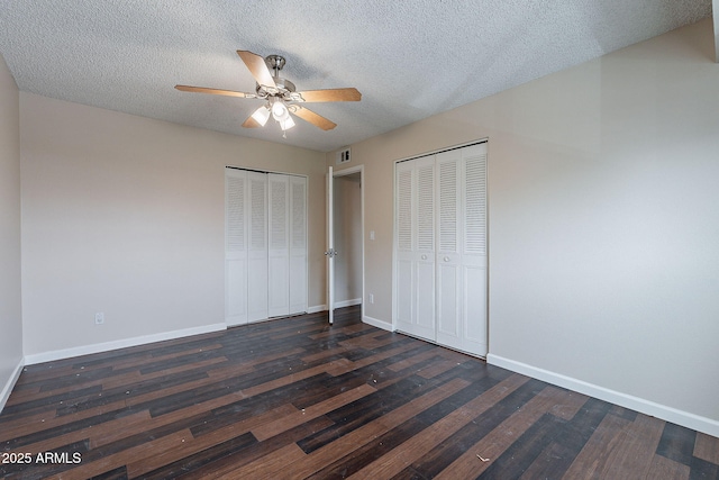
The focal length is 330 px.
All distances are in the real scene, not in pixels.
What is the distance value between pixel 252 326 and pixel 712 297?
4.31 m

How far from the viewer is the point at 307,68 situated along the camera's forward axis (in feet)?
8.39

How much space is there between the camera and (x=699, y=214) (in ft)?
6.70

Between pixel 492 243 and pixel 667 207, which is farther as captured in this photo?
pixel 492 243

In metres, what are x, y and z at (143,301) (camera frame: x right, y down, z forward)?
(-2.38, 0.68, 3.61)

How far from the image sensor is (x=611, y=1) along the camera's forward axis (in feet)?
6.16

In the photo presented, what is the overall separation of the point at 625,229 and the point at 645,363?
3.04 feet

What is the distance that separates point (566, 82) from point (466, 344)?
248 cm

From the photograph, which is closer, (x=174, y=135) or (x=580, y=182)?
(x=580, y=182)

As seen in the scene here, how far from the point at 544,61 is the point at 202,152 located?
3.65m

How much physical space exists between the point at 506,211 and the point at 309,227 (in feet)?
9.65

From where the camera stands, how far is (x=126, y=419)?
216cm

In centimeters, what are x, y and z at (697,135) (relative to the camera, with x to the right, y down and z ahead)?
(210, -65, 205)

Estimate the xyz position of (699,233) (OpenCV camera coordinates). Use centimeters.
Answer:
(212, -4, 205)

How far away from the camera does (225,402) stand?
2379 millimetres

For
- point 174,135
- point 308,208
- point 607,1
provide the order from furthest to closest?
1. point 308,208
2. point 174,135
3. point 607,1

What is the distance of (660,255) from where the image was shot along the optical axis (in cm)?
219

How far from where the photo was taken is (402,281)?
405 cm

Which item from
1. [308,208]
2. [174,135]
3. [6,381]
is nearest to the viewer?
[6,381]

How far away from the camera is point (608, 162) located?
2.38 m

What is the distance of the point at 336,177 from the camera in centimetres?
532

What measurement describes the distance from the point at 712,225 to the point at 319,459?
2700 mm

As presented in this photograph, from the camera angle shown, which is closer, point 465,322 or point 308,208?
point 465,322
